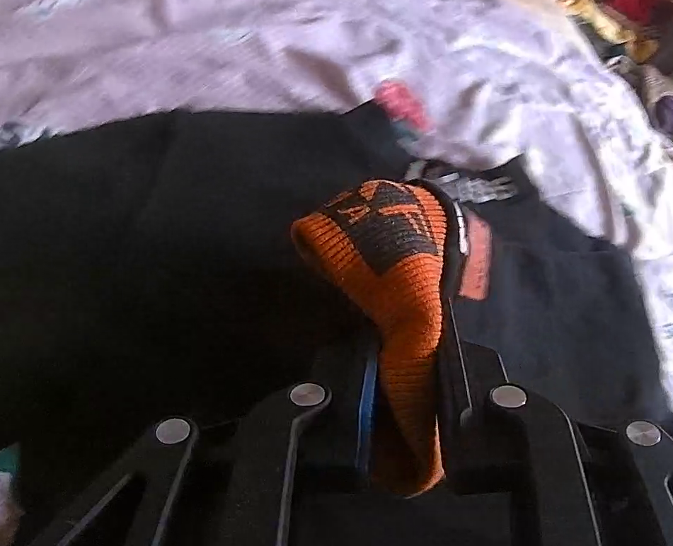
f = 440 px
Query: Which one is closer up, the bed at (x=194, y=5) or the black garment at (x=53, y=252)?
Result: The black garment.
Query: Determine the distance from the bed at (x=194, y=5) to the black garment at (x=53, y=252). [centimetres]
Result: 22.8 cm.
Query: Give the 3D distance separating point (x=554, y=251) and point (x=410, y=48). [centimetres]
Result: 23.1 cm.
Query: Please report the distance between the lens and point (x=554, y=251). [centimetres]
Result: 28.9 cm.
